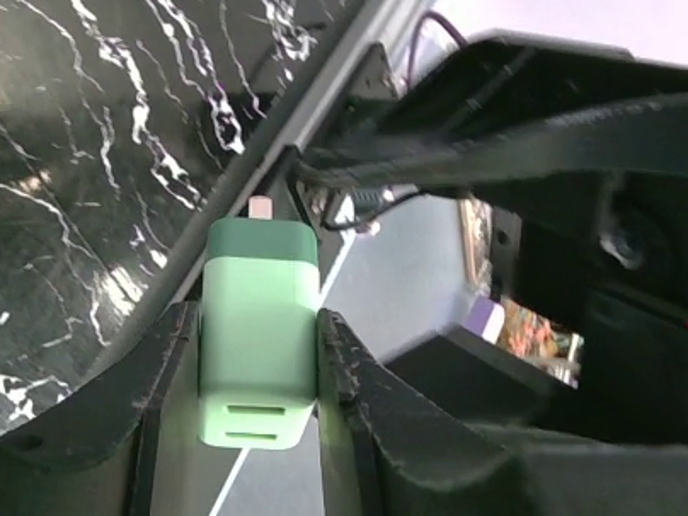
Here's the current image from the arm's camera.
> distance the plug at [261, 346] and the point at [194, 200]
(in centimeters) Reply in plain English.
The point at [194, 200] lies at a distance from the plug at [261, 346] of about 29 cm.
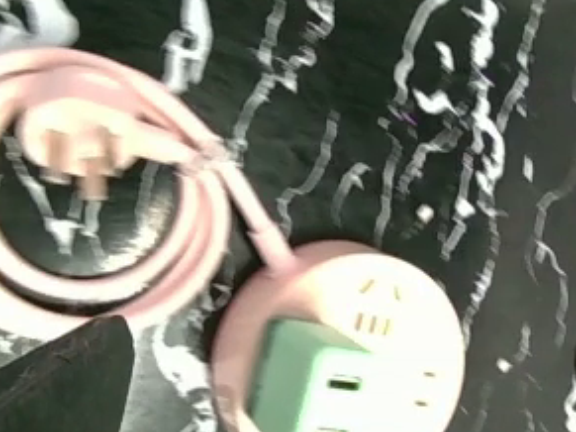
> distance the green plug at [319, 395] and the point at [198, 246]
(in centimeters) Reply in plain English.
The point at [198, 246] lies at a distance from the green plug at [319, 395] of about 8 cm.
